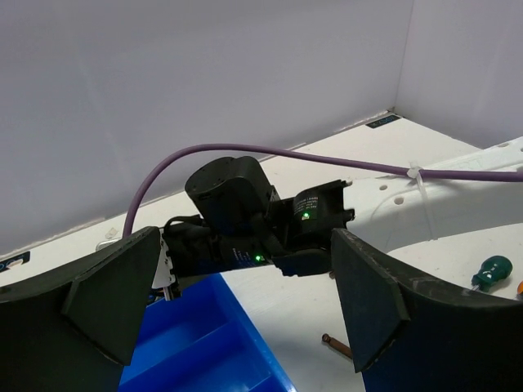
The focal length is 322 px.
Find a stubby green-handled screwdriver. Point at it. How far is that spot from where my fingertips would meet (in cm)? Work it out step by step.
Where the fingertips would meet: pixel (243, 235), depth ≈ 14.9 cm
Stubby green-handled screwdriver: pixel (491, 268), depth ≈ 46.0 cm
Ahead = object depth − fingertip depth = 46.0 − 14.9 = 31.1 cm
Right of the fingertips ≈ 34.8 cm
Down from the fingertips ≈ 8.5 cm
Distance = √(ahead² + right² + down²) = √(31.1² + 34.8² + 8.5²) = 47.4 cm
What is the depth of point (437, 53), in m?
0.822
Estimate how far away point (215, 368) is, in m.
0.412
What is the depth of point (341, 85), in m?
0.852
